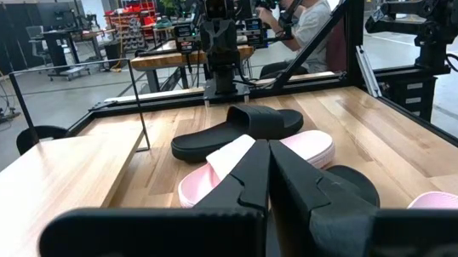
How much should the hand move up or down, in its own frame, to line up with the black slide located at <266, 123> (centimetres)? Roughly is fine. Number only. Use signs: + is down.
15
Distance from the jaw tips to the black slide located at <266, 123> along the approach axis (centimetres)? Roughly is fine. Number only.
37
